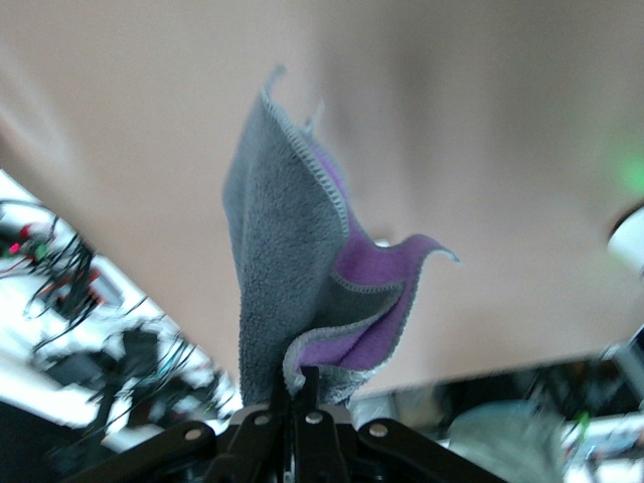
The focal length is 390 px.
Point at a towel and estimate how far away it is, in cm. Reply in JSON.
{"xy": [327, 296], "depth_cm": 17.8}
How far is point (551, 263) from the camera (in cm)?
80.5
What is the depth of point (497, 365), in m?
1.173
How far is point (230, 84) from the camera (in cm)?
47.3
